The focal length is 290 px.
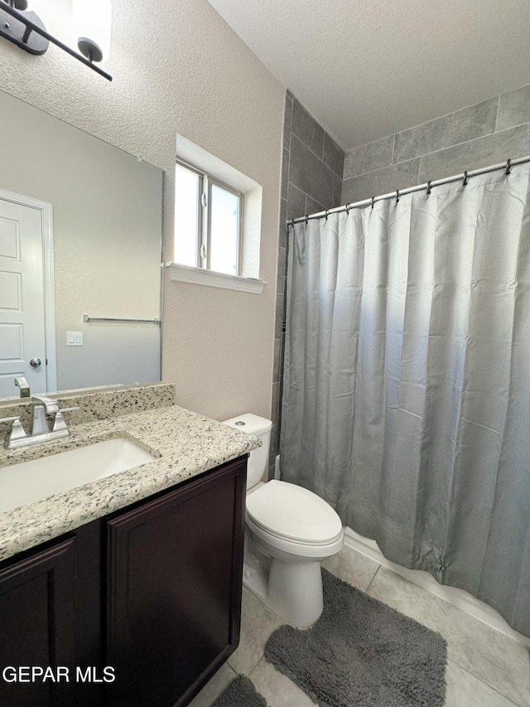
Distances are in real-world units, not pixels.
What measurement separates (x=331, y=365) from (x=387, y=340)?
1.12ft

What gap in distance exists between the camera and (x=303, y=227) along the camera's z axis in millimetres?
1754

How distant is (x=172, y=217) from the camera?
1203 millimetres

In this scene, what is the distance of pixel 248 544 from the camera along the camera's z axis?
147cm

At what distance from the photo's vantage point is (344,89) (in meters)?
1.62

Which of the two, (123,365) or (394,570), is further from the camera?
(394,570)

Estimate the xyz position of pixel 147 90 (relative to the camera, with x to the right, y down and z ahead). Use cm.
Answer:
(-44, -98, 108)

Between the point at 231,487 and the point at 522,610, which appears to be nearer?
the point at 231,487

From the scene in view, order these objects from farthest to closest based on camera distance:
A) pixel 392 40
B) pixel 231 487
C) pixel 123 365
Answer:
pixel 392 40
pixel 123 365
pixel 231 487

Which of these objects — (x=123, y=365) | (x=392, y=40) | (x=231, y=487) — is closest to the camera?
(x=231, y=487)

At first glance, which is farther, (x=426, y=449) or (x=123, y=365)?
(x=426, y=449)

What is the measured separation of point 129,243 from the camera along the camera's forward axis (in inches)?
43.0

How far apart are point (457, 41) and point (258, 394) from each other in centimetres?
196

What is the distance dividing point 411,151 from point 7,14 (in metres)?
2.02

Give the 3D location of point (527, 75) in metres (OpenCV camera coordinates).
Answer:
(1.33, -1.41, 1.46)

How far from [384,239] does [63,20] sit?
56.1 inches

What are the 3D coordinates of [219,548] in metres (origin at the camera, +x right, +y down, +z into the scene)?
(-0.14, 0.59, 0.88)

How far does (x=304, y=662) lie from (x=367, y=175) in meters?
2.70

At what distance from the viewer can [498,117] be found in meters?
1.60

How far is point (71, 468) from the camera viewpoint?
2.78ft

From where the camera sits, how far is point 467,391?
1278mm

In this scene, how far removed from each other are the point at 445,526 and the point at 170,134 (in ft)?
6.90

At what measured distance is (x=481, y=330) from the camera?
49.0 inches
